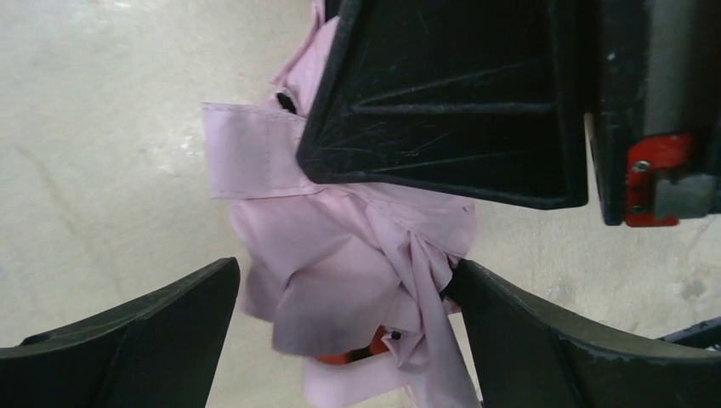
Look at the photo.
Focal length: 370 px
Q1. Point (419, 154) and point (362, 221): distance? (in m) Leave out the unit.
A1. 0.037

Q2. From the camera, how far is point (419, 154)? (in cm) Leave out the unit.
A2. 9.0

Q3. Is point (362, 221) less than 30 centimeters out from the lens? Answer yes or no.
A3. Yes.

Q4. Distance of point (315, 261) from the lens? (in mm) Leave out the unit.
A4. 112

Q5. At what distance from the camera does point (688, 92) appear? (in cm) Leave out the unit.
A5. 4.7

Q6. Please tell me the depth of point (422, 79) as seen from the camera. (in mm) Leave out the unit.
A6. 77

